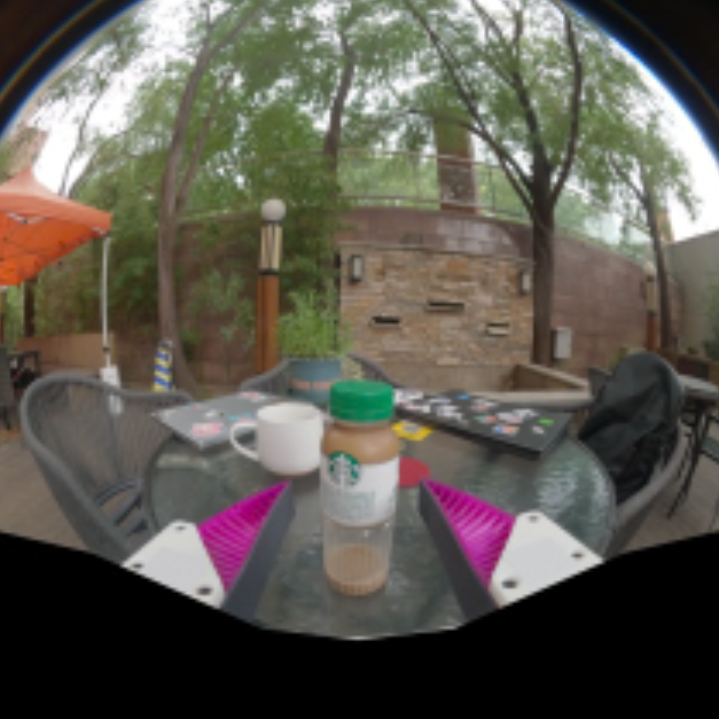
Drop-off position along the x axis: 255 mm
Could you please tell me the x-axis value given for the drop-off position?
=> 255 mm
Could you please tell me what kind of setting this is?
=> An outdoor patio
What distance separates the stone wall near (x=435, y=304) from the camera? Tell me briefly.
=> Estimated at 3.55 m.
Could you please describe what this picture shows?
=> A gripper with two magenta-ribbed fingers is positioned around a green-capped bottle of brown drink on a patio table, with a white mug, sticker-covered laptops, chairs, trees and a stone wall beyond.
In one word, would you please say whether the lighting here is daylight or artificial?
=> Daylight
How much depth separates the dark patterned board near (x=497, y=417) from the spot at (x=438, y=283)? Tell me briefly.
=> The gap is 2.94 m.
